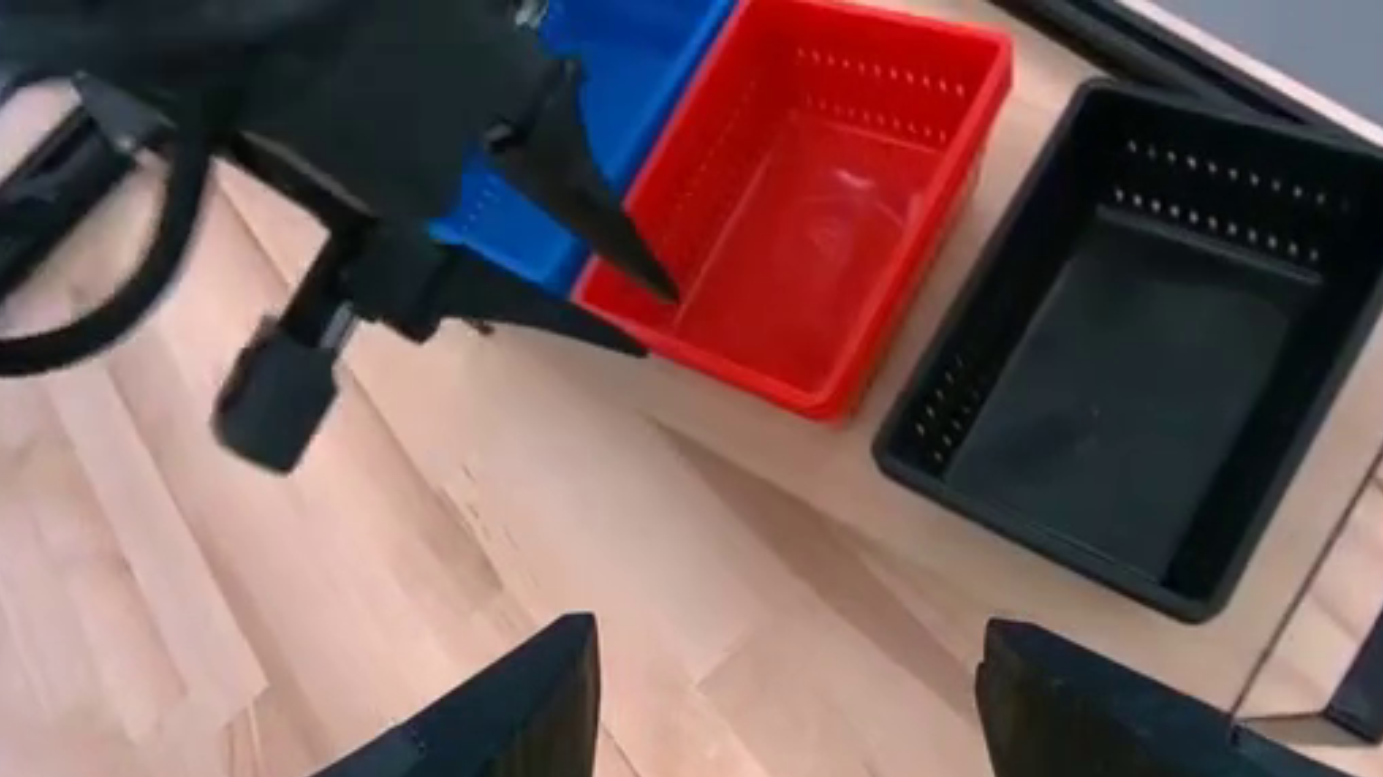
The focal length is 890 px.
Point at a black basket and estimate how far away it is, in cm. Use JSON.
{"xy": [1158, 324], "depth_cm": 32.9}
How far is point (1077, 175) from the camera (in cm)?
32.4
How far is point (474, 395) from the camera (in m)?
0.496
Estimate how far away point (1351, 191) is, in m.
0.282
